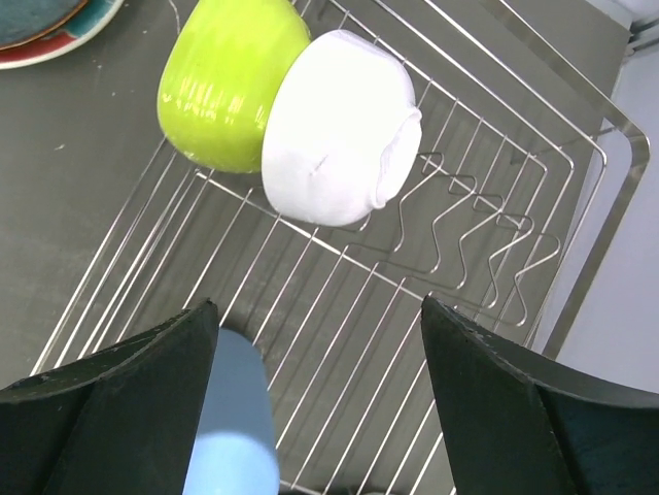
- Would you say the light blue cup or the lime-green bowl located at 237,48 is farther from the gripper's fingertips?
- the lime-green bowl
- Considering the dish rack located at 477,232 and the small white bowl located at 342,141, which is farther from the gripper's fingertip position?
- the dish rack
